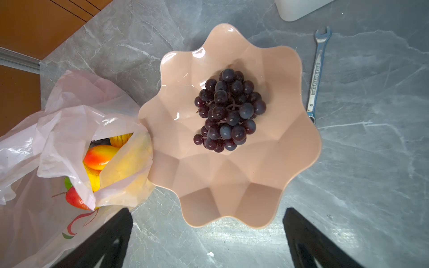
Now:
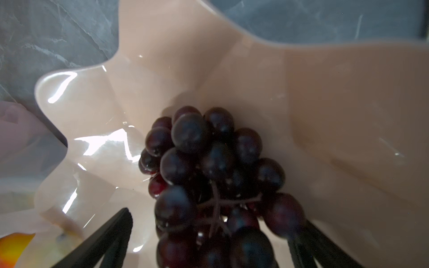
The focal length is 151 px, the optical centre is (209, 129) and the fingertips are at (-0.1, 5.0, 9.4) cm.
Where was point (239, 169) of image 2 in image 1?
[244, 94]
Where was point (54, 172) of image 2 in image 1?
[148, 101]
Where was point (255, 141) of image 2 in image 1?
[251, 84]
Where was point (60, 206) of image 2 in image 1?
[147, 120]
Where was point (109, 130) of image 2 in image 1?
[180, 86]
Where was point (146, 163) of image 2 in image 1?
[203, 94]
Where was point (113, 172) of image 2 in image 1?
[176, 107]
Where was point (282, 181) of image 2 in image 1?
[260, 98]
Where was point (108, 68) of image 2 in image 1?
[193, 54]
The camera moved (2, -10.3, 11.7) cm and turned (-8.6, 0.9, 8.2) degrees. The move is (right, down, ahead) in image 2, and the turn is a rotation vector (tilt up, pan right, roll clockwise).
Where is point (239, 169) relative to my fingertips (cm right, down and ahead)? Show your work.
Match in image 1: (244, 94)
Lens distortion: small
Without the rotation = (244, 94) rotated by (8.6, -0.9, -8.2) degrees = (236, 64)
Shift in y = 64 - 169 = -105 px
Pixels from centre = 64 - 129 = -65 px
Depth = (focal length * move down - pixels from centre * move ahead) / shift = (151 * (-10.3) - (-65) * 11.7) / (-105) = (-1555.3 - (-760.5)) / (-105) = -794.8 / (-105) = 7.6 cm
Right of the camera = (x - centre x) * depth / focal length = (239 - 209) * 7.6 / 151 = 1.5 cm
Down from the camera = (y - centre y) * depth / focal length = (169 - 129) * 7.6 / 151 = 2.0 cm
From the fingertips = (right, down, depth) - fingertips = (1.5, 2.0, 7.6) - (-0.1, 5.0, 9.4) = (1.6, -3.0, -1.8) cm
Is that point where the fingertips would close? no
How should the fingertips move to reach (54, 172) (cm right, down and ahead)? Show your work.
Match in image 1: (148, 101)
Lens distortion: small
Without the rotation = (148, 101) rotated by (8.6, -0.9, -8.2) degrees = (138, 86)
Shift in y = 86 - 172 = -86 px
Pixels from centre = 86 - 129 = -43 px
Depth = (focal length * move down - pixels from centre * move ahead) / shift = (151 * (-10.3) - (-43) * 11.7) / (-86) = (-1555.3 - (-503.1)) / (-86) = -1052.2 / (-86) = 12.2 cm
Right of the camera: about -12.6 cm
Down from the camera: about 3.3 cm
From the fingertips = (right, down, depth) - fingertips = (-12.6, 3.3, 12.2) - (-0.1, 5.0, 9.4) = (-12.5, -1.7, 2.8) cm
Is that point where the fingertips would close? no
